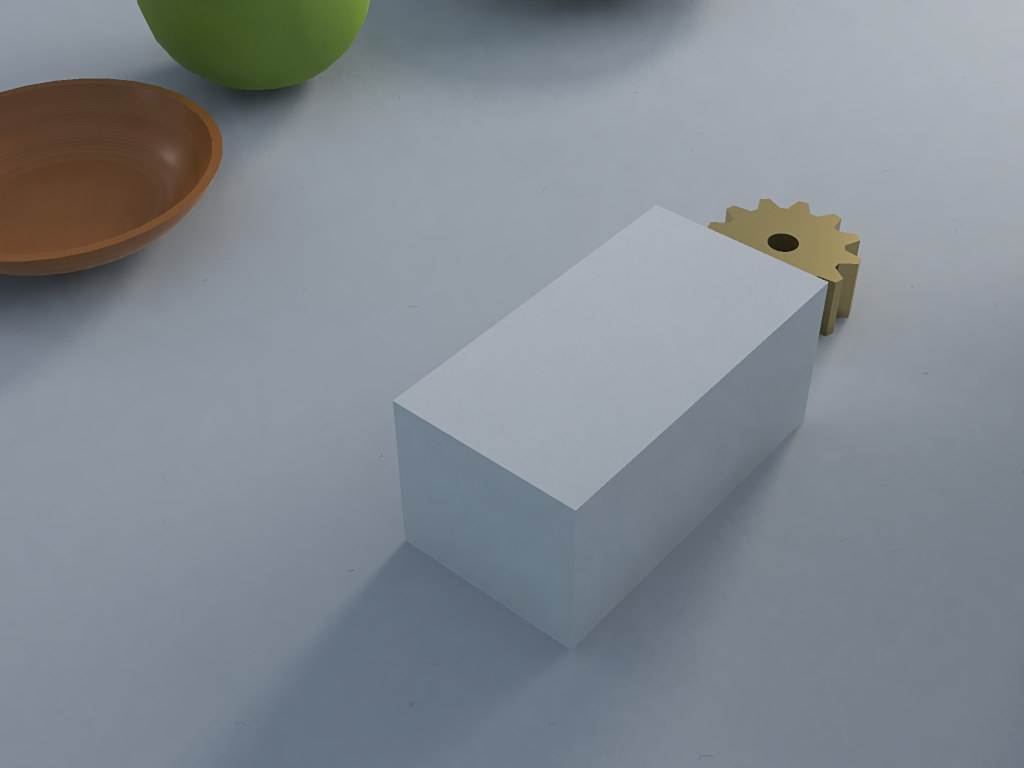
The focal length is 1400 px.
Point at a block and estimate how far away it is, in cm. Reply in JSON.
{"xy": [606, 418], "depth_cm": 28.4}
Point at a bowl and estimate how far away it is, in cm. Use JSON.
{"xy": [97, 171], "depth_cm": 42.4}
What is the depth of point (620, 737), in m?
0.28
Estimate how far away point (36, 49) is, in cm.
49.0
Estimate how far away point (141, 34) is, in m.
0.50
